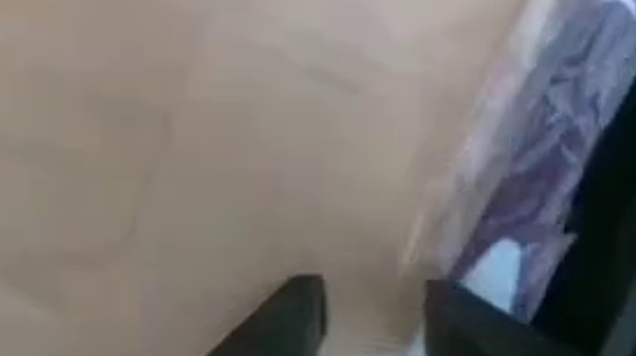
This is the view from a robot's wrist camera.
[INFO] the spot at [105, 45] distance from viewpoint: 3.3 inches
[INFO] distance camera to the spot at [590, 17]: 4.3 inches
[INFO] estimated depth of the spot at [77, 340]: 3.7 inches
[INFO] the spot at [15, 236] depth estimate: 3.4 inches
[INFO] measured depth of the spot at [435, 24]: 3.9 inches
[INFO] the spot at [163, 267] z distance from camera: 3.8 inches
